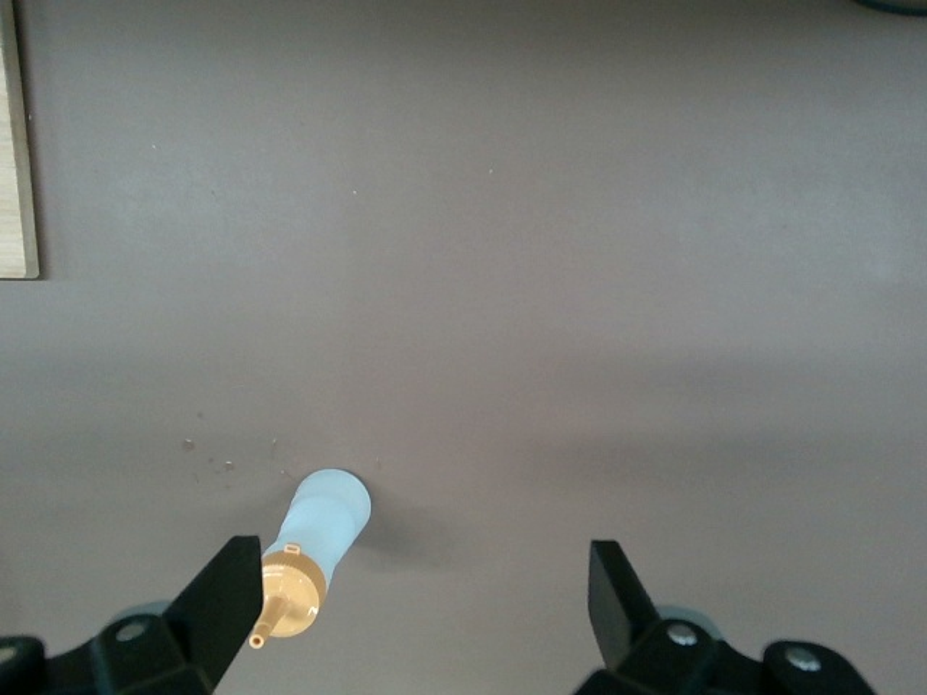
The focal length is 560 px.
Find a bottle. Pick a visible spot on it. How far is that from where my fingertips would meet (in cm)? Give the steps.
Where the fingertips would meet: pixel (430, 554), depth ≈ 16.4 cm
Bottle: pixel (329, 507), depth ≈ 45.7 cm
Ahead = object depth - fingertip depth = 45.7 - 16.4 = 29.3 cm
Right of the fingertips ≈ -10.2 cm
Down from the fingertips ≈ 6.9 cm
Straight-line distance = √(ahead² + right² + down²) = √(29.3² + (-10.2)² + 6.9²) = 31.8 cm
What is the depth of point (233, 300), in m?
0.496
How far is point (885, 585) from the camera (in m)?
0.541
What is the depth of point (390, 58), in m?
0.467
